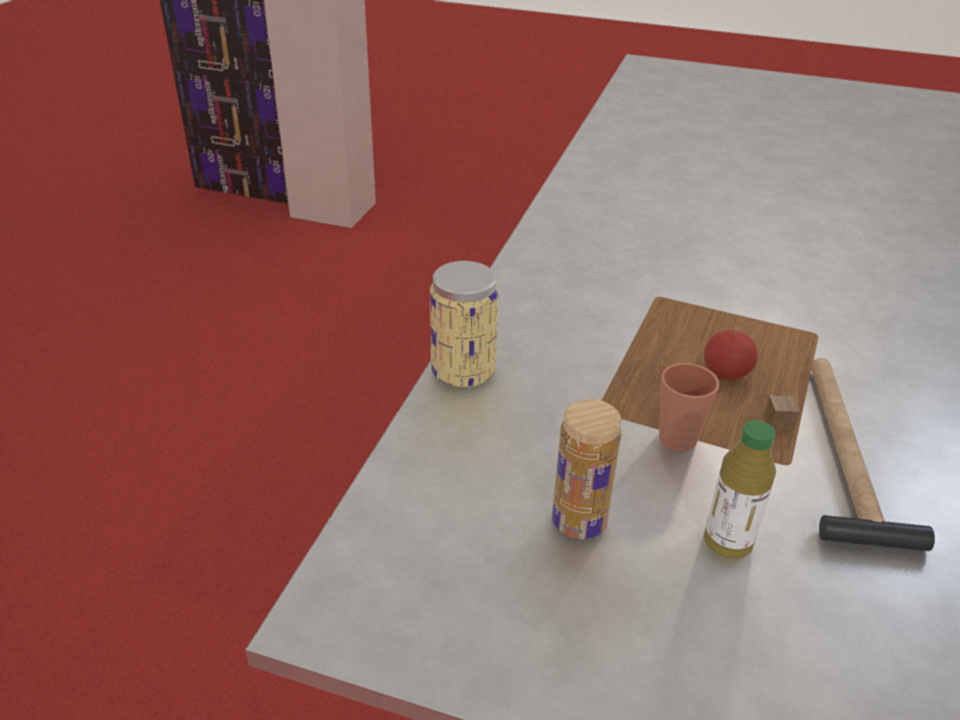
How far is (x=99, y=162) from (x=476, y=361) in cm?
286.2

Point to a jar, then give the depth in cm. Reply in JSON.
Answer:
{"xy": [463, 323], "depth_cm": 105.9}

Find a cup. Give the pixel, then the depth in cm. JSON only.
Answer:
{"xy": [682, 408], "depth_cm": 98.7}

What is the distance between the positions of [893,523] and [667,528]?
236mm

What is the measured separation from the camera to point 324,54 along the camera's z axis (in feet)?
8.730

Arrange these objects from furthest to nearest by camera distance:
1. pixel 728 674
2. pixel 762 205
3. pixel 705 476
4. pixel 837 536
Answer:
pixel 762 205, pixel 705 476, pixel 837 536, pixel 728 674

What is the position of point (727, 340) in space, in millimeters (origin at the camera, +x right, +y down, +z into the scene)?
(322, -25, 1117)

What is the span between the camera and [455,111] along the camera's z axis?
394.2cm

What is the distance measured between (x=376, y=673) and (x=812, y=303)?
88.2cm

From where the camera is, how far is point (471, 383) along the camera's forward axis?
111.6cm

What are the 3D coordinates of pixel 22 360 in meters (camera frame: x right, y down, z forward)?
(-1.248, 0.001, 2.345)

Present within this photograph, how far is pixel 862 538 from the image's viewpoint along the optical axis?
90.5 centimetres

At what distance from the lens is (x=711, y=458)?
1.025 m

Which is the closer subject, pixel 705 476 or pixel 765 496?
pixel 765 496

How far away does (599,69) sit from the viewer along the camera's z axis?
4478mm

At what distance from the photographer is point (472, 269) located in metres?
1.082

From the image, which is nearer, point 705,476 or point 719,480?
point 719,480

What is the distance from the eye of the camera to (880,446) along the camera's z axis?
1049 mm

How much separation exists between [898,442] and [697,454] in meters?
0.255
